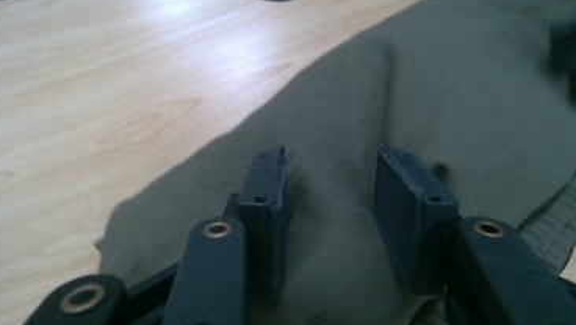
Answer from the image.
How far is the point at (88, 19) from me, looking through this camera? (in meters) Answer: around 0.259 meters
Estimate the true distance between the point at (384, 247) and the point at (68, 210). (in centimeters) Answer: around 14.0 centimeters
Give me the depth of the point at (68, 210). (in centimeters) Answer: around 15.5 centimeters
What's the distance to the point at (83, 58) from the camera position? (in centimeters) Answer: around 22.7 centimeters
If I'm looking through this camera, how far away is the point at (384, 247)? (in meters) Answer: around 0.096 meters
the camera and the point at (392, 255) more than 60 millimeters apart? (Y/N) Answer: Y
